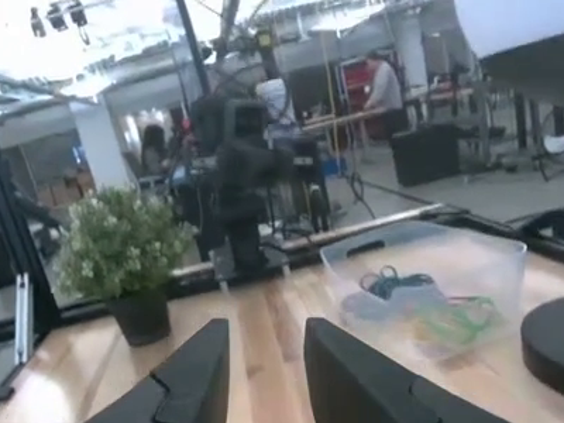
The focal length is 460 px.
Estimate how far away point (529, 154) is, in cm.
420.3
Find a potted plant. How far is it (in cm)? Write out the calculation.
Location: (124, 247)
Edge pixels: (61, 252), (170, 276)
Apparent size = √((170 - 61)² + (276 - 252)²) = 112 px
True size ≈ 13.4 cm
Distance = focal length · true size / apparent size = 460 · 13.4 / 112 = 55.0 cm
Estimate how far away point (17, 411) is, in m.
0.538
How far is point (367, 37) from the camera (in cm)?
424.6
